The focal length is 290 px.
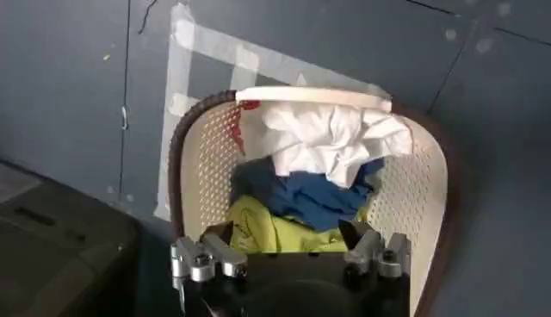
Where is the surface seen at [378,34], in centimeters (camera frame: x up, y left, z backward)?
(18.2, -14.6, -40.5)

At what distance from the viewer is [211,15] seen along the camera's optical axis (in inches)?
17.63

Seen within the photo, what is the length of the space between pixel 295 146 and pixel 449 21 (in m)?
0.268

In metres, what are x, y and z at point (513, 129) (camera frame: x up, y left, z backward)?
(0.048, -0.347, -0.412)

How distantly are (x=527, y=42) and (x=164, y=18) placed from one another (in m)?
0.550

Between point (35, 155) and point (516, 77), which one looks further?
point (35, 155)

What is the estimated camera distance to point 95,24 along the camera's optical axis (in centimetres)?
52.9

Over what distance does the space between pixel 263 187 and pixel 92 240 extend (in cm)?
41.8

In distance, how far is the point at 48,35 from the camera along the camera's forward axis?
0.559 m

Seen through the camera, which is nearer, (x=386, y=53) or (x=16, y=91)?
(x=386, y=53)

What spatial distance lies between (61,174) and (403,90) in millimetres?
781

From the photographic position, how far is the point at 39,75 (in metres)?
0.598

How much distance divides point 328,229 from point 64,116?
0.617m

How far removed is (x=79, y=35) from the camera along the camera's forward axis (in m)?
0.545

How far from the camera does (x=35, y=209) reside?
25.12 inches

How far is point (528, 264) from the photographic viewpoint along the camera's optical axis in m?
0.481

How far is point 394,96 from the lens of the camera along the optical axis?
42.9 centimetres

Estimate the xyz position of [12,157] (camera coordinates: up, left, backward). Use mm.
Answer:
(12, 660, -706)

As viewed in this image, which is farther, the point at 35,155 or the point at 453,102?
the point at 35,155

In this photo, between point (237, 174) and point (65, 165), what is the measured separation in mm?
492

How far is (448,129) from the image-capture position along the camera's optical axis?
0.430m
